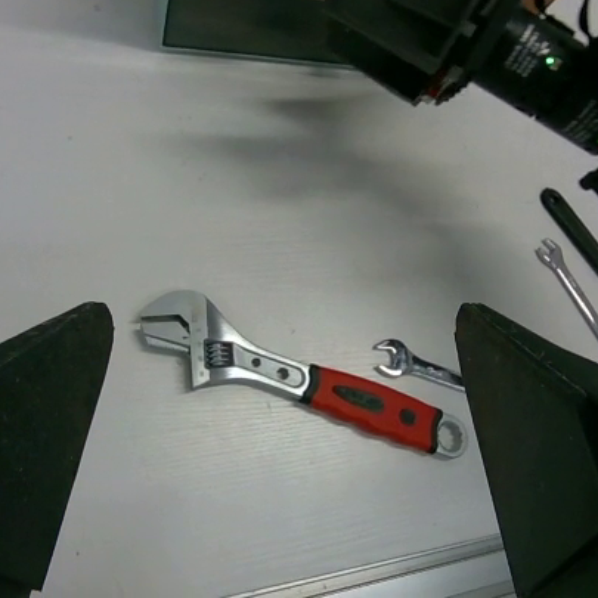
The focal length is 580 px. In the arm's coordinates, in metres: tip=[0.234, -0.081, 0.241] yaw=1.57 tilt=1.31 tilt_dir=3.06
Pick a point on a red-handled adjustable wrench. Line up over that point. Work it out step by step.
Red-handled adjustable wrench: pixel (180, 324)
Spot straight below the gripper: (178, 429)
Error right in the image ≈ -0.005 m
Error up in the image ≈ 0.067 m
Image right, in the arm's axes = (cos(yaw), sin(yaw)) = (cos(1.57), sin(1.57)) = (0.001, 1.000)
Image up, in the arm's axes = (-sin(yaw), cos(yaw)) = (-1.000, 0.001)
Move = error right * image right + error up * image up = -0.005 * (0.001, 1.000) + 0.067 * (-1.000, 0.001) = (-0.067, -0.005) m
Target = tip + move = (0.234, -0.081) + (-0.067, -0.005) = (0.167, -0.086) m
Length of the move = sqrt((-0.067)^2 + (-0.005)^2) = 0.067 m
Lined up before the move (within 0.02 m)? 0.067 >= 0.02, so no
